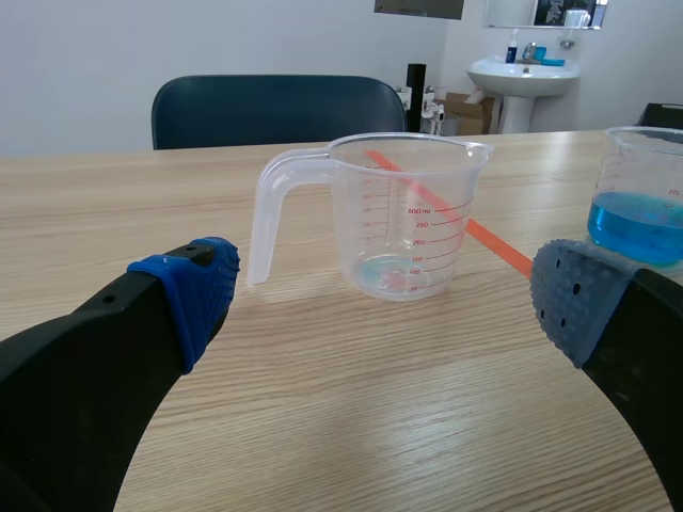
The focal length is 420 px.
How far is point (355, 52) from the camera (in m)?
2.168
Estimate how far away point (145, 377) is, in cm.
8.8
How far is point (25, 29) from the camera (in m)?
1.546
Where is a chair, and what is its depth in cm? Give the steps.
Pixel: (278, 106)
Endpoints: (151, 114), (401, 101)
Size in the image = sqrt((401 - 151)^2 + (114 - 101)^2) = 250 px
True size: about 42.7 cm
Distance from the camera = focal length * true size / size in the image = 420 * 42.7 / 250 = 71.7 cm
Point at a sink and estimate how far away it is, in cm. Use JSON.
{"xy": [523, 76], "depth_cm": 213.2}
